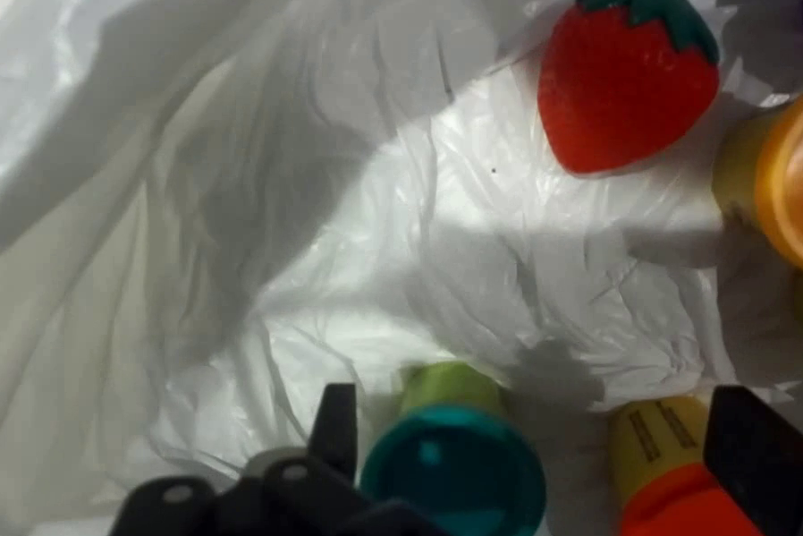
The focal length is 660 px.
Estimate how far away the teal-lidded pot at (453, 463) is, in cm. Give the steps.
Real span ≈ 4.5 cm
Edges: (398, 420), (546, 495)
Span in the image = √((546 - 398)² + (495 - 420)²) = 166 px
Depth = focal length × real span / span in the image = 660 × 4.5 / 166 = 17.9 cm
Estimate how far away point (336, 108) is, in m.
0.198
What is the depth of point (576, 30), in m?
0.165
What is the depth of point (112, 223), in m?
0.201
